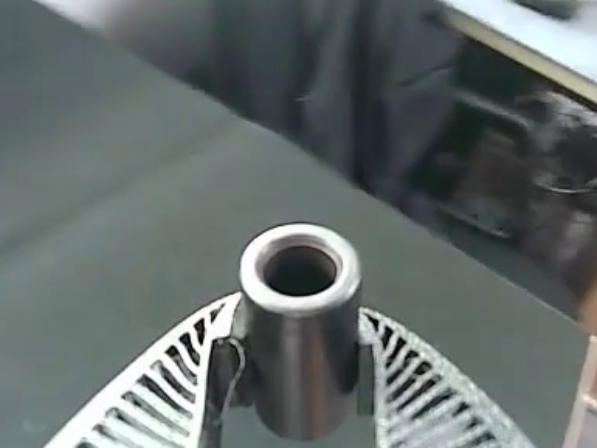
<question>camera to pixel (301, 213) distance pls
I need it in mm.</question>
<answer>473</answer>
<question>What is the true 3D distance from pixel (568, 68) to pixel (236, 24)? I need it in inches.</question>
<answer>18.1</answer>
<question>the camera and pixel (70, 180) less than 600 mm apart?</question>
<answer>yes</answer>
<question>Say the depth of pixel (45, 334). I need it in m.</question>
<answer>0.338</answer>
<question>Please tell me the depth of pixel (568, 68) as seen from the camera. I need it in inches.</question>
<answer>36.8</answer>
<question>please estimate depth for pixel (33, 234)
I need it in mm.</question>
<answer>383</answer>
